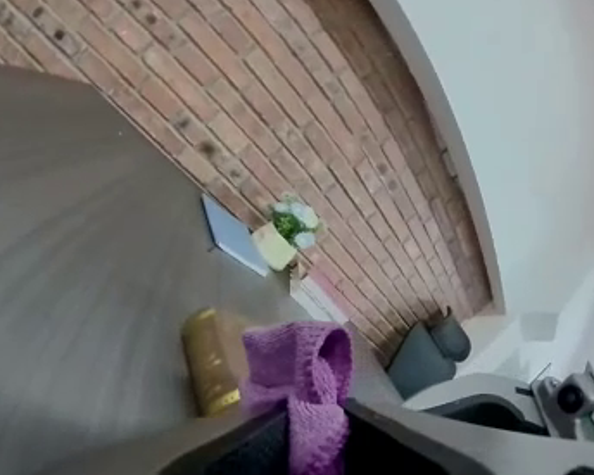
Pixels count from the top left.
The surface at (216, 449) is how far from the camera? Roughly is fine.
Depth: 54 millimetres.
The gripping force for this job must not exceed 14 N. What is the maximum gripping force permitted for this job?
14 N
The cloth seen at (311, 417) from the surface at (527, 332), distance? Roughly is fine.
I get 1905 millimetres.
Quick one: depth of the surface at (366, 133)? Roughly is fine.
Maybe 753 millimetres.
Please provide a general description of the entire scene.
The tilted view shows a dark grey surface beside a brick wall, with a pale ceiling or wall area at the upper right. A gripper holds a purple cloth in the foreground, near a yellowish-brown object. Further back are a blue book-like item, a small arrangement of flowers and other objects, with part of some robotic equipment visible at the right edge.
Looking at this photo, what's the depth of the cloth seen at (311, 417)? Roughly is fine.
77 millimetres, roughly.
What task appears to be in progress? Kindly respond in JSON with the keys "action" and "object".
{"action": "holding or moving with a gripper", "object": "purple cloth"}
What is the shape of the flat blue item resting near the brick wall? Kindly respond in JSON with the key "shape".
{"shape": "rectangular"}
